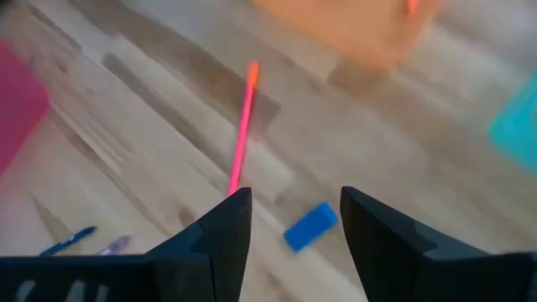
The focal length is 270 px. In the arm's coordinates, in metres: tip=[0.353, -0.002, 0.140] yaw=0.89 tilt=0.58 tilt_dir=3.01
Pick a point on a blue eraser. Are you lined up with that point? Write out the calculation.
Blue eraser: at (320, 219)
Going straight down, the gripper lands at: (337, 191)
Offset right in the picture ≈ -0.015 m
Offset up in the picture ≈ -0.025 m
Picture right, in the arm's axes = (cos(yaw), sin(yaw)) = (cos(0.89), sin(0.89)) = (0.629, 0.777)
Picture up, in the arm's axes = (-sin(yaw), cos(yaw)) = (-0.777, 0.629)
Move = offset right × picture right + offset up × picture up = -0.015 × (0.629, 0.777) + (-0.025) × (-0.777, 0.629) = (0.010, -0.027) m
Target = tip + move = (0.353, -0.002) + (0.010, -0.027) = (0.363, -0.029) m
Distance to move = √(0.010² + (-0.027)²) = 0.029 m
Lined up (within 0.02 m)? 0.029 ≥ 0.02, so no
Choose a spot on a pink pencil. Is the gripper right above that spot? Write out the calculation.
Pink pencil: at (254, 65)
Going straight down, the gripper lands at: (337, 191)
Offset right in the picture ≈ -0.078 m
Offset up in the picture ≈ 0.126 m
Picture right, in the arm's axes = (cos(yaw), sin(yaw)) = (cos(0.89), sin(0.89)) = (0.629, 0.777)
Picture up, in the arm's axes = (-sin(yaw), cos(yaw)) = (-0.777, 0.629)
Move = offset right × picture right + offset up × picture up = -0.078 × (0.629, 0.777) + 0.126 × (-0.777, 0.629) = (-0.147, 0.019) m
Target = tip + move = (0.353, -0.002) + (-0.147, 0.019) = (0.206, 0.017) m
Distance to move = √((-0.147)² + 0.019²) = 0.148 m
Lined up (within 0.02 m)? 0.148 ≥ 0.02, so no
